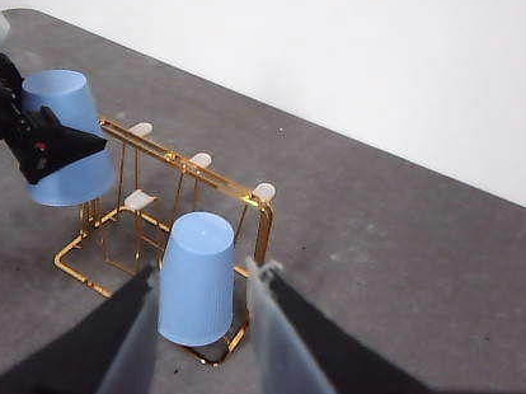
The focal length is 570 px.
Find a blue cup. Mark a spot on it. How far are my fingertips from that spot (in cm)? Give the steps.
Where the fingertips would meet: at (214, 277), depth ~ 13.4 cm
Blue cup: at (197, 263), depth ~ 48.8 cm
Ahead = object depth - fingertip depth = 48.8 - 13.4 = 35.4 cm
Right of the fingertips ~ -1.4 cm
Down from the fingertips ~ 5.7 cm
Distance = sqrt(ahead**2 + right**2 + down**2) = sqrt(35.4**2 + (-1.4)**2 + 5.7**2) = 35.9 cm
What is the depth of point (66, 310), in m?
0.60
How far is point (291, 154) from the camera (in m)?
0.87
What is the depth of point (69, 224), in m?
0.70
